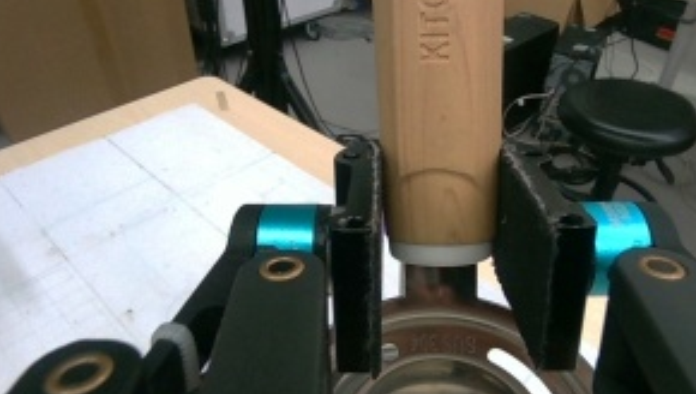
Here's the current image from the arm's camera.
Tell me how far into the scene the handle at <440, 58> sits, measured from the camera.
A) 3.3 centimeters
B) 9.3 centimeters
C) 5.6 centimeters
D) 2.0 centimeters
B
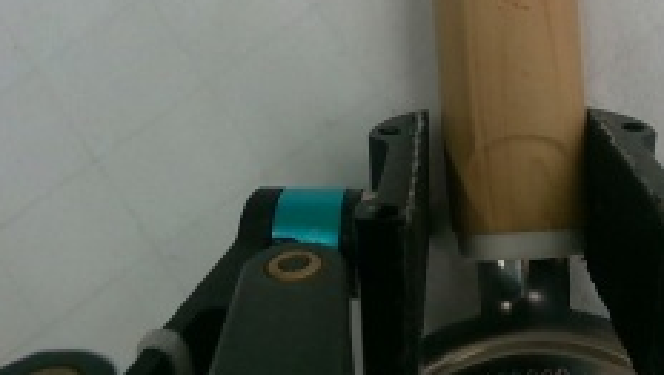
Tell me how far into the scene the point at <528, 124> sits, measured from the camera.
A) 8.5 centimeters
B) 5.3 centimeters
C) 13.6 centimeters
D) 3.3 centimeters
A
